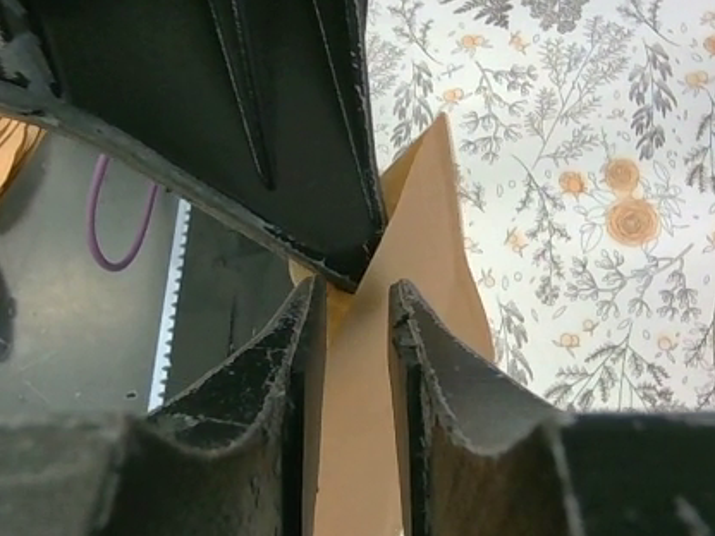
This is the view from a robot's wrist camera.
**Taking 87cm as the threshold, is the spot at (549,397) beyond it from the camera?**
nope

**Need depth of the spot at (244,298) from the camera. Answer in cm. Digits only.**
58

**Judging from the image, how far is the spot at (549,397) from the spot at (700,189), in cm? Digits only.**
20

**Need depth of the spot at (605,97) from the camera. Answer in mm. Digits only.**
557

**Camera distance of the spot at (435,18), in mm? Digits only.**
618

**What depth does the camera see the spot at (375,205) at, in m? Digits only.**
0.15

